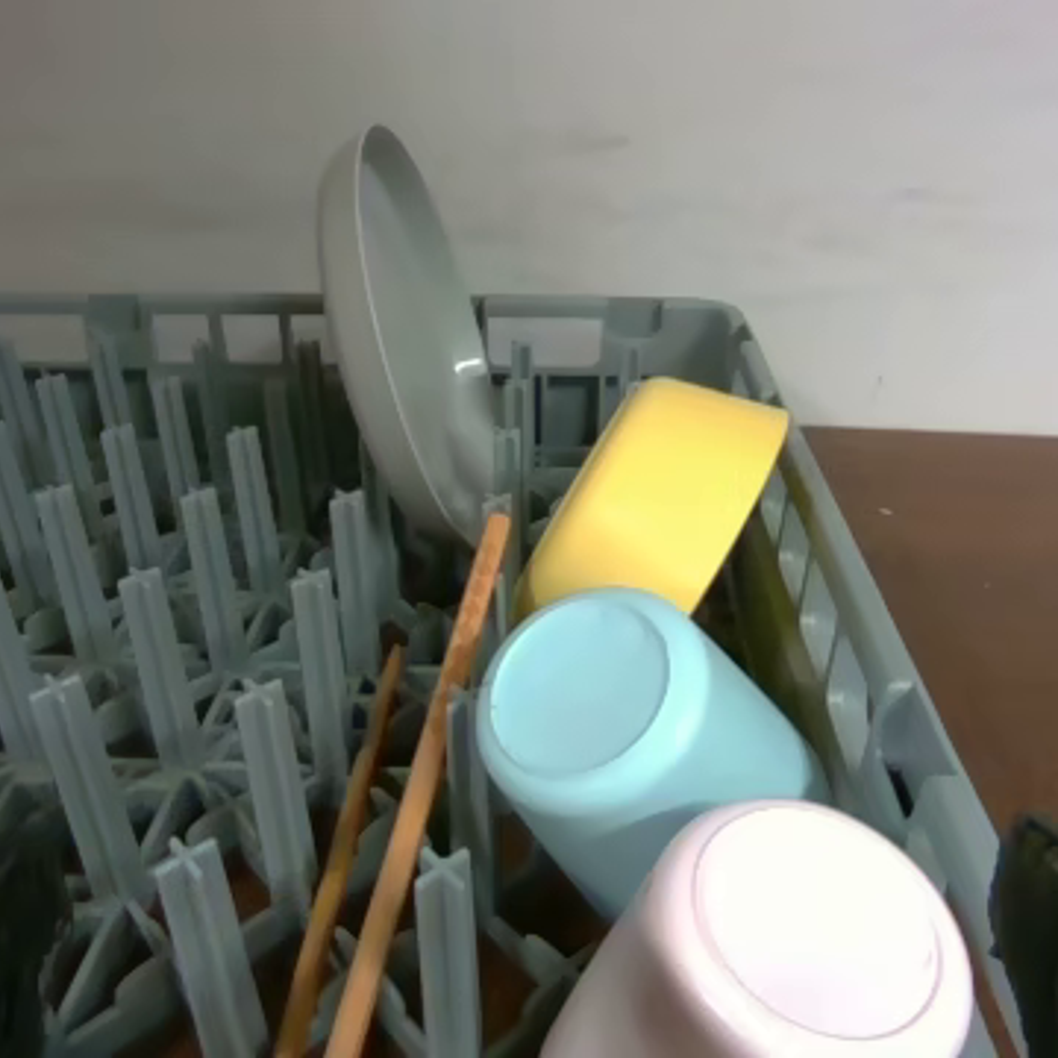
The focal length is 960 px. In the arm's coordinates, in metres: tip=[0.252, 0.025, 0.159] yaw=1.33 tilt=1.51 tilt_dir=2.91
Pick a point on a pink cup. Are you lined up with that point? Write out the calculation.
Pink cup: at (786, 950)
Where the gripper would land if lowered vertically: below the image
Gap right in the image ≈ 0.043 m
Gap up in the image ≈ 0.040 m
Image right, in the arm's axes = (cos(yaw), sin(yaw)) = (cos(1.33), sin(1.33)) = (0.238, 0.971)
Image up, in the arm's axes = (-sin(yaw), cos(yaw)) = (-0.971, 0.238)
Move = gap right * image right + gap up * image up = 0.043 * (0.238, 0.971) + 0.040 * (-0.971, 0.238) = (-0.029, 0.051) m
Target = tip + move = (0.252, 0.025) + (-0.029, 0.051) = (0.223, 0.076) m
Distance to move = sqrt((-0.029)^2 + 0.051^2) = 0.059 m
Lined up (within 0.02 m)? 0.059 >= 0.02, so no
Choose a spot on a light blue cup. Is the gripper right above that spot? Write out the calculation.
Light blue cup: at (636, 736)
Where the gripper would land if lowered vertically: below the image
Gap right in the image ≈ 0.021 m
Gap up in the image ≈ 0.088 m
Image right, in the arm's axes = (cos(yaw), sin(yaw)) = (cos(1.33), sin(1.33)) = (0.238, 0.971)
Image up, in the arm's axes = (-sin(yaw), cos(yaw)) = (-0.971, 0.238)
Move = gap right * image right + gap up * image up = 0.021 * (0.238, 0.971) + 0.088 * (-0.971, 0.238) = (-0.080, 0.041) m
Target = tip + move = (0.252, 0.025) + (-0.080, 0.041) = (0.172, 0.066) m
Distance to move = sqrt((-0.080)^2 + 0.041^2) = 0.090 m
Lined up (within 0.02 m)? 0.090 >= 0.02, so no
